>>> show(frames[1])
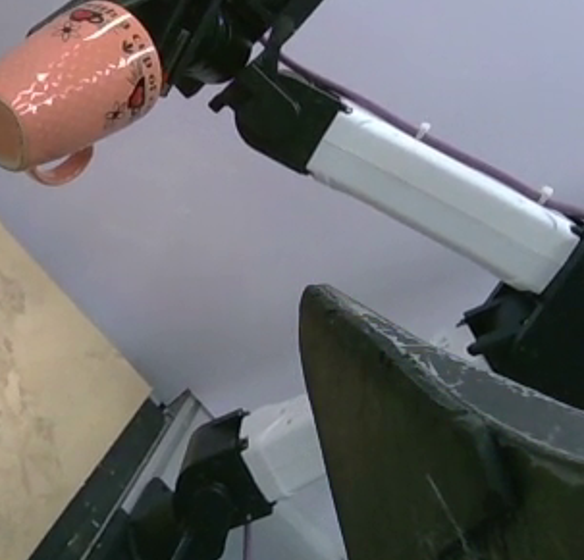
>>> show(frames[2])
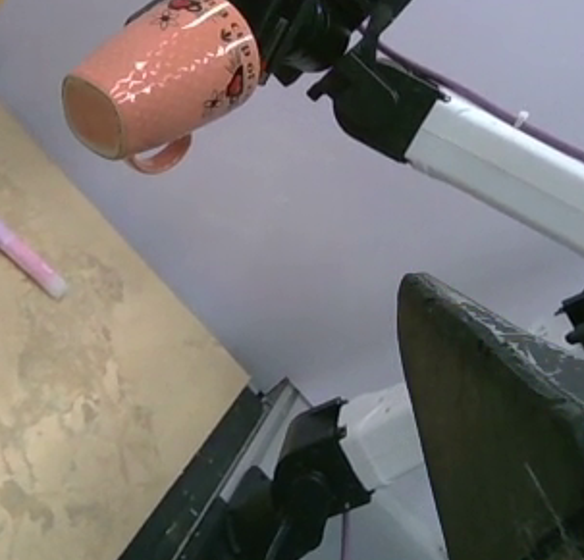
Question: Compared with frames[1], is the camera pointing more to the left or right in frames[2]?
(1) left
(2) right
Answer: (1)

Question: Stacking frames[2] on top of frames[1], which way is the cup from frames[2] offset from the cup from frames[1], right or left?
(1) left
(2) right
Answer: (2)

